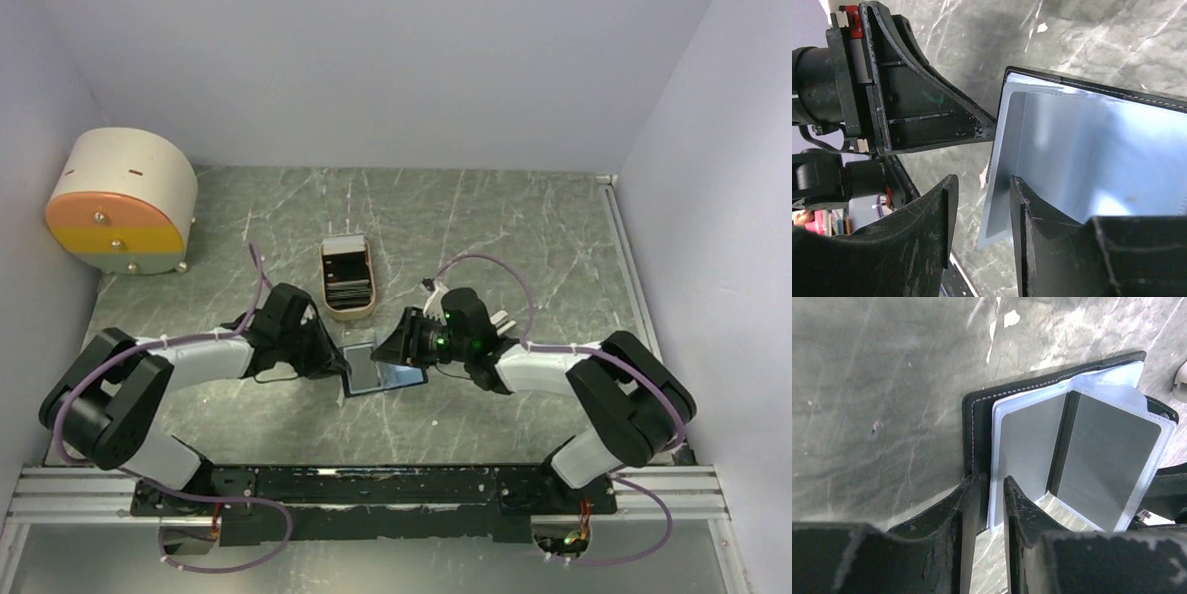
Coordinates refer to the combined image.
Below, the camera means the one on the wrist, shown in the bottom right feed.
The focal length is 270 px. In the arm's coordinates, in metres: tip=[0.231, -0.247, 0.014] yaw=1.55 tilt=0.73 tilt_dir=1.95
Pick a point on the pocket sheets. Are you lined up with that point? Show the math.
Pocket sheets: at (1031, 439)
Where the gripper would land, going straight down: (990, 478)
Gap right in the picture ~ 0.030 m
Gap up in the picture ~ 0.013 m
Picture right, in the arm's axes = (cos(yaw), sin(yaw)) = (cos(1.55), sin(1.55)) = (0.021, 1.000)
Picture up, in the arm's axes = (-sin(yaw), cos(yaw)) = (-1.000, 0.021)
Move = gap right * picture right + gap up * picture up = 0.030 * (0.021, 1.000) + 0.013 * (-1.000, 0.021) = (-0.012, 0.030) m
New position = tip + move = (0.231, -0.247) + (-0.012, 0.030) = (0.219, -0.217) m
Distance to move = sqrt((-0.012)**2 + 0.030**2) = 0.032 m
Lined up (within 0.02 m)? 0.032 >= 0.02, so no
